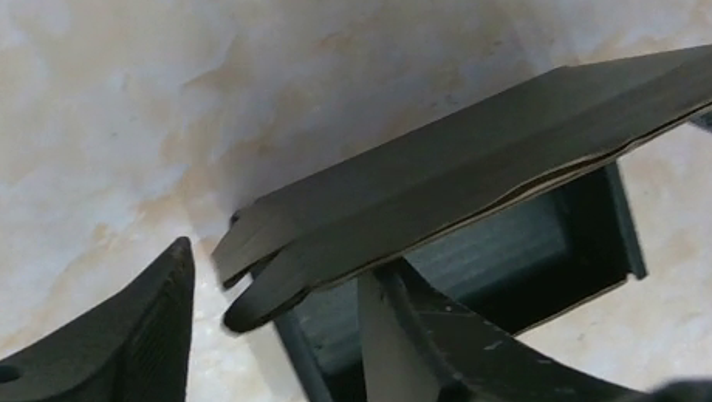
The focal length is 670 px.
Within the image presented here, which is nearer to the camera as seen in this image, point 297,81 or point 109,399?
point 109,399

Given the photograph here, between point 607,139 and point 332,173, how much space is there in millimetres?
112

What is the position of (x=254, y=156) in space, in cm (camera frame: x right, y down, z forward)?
(-3.6, -1.6, 23.4)

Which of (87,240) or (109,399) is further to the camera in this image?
(87,240)

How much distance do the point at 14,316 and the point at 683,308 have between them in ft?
0.878

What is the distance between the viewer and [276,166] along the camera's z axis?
237 mm

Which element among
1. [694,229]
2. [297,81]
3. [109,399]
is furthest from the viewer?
[694,229]

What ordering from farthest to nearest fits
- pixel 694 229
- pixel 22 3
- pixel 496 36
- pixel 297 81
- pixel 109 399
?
pixel 694 229 → pixel 496 36 → pixel 297 81 → pixel 22 3 → pixel 109 399

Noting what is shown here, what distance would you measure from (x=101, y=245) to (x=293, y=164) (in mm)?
73

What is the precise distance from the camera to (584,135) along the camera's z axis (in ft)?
0.446

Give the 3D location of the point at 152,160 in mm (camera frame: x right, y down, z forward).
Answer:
(-70, -14, 224)

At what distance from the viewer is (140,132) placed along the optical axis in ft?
0.724

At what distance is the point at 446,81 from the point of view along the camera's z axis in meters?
0.252

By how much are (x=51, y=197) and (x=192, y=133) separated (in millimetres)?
52

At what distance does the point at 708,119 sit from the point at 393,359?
132 millimetres

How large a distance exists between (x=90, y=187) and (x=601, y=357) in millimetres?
217

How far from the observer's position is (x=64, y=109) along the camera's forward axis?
212mm

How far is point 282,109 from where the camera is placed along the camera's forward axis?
0.770 ft

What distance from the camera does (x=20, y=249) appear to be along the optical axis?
0.704 ft

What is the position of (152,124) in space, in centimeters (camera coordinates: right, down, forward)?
(-7.0, -2.6, 22.2)

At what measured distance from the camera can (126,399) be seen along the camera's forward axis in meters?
0.062

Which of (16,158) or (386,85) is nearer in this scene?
(16,158)

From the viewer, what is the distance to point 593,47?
26.9 cm
